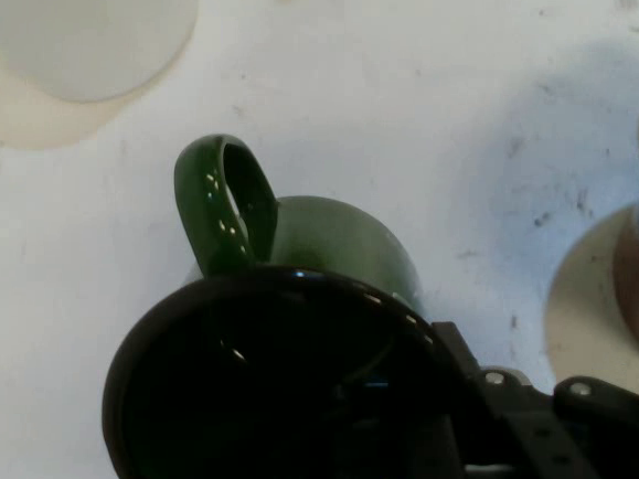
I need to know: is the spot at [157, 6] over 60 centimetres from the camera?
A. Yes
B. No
B
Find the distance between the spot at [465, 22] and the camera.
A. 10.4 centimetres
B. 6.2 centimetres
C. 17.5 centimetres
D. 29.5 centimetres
D
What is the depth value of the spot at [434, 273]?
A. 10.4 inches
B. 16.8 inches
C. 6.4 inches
A
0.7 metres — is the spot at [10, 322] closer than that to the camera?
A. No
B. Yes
B
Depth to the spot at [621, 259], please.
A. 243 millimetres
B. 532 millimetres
A
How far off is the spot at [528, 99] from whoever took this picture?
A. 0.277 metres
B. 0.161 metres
A
